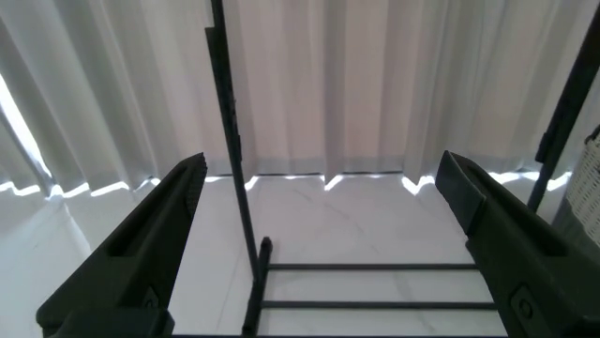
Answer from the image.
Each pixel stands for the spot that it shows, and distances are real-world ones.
> From point (x=207, y=234), how far is point (x=553, y=23)?
147.9 cm
> From point (x=378, y=178), how far is point (x=409, y=214)?
26.6 cm
> From point (x=379, y=34), how far is point (x=297, y=81)?
35.7 cm
> For this image, is point (x=297, y=81) less than 80 cm away from the camera?
no
